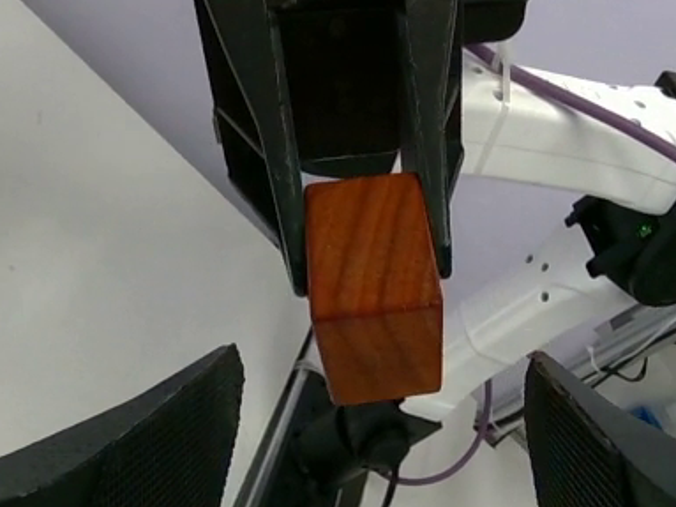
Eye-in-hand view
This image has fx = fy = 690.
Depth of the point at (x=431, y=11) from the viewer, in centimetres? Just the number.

18.3

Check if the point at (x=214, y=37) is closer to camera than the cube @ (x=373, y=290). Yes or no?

no

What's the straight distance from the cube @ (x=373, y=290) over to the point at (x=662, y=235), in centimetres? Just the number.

31.7

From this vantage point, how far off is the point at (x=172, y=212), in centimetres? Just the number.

72.5

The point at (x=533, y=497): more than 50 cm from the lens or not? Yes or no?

yes

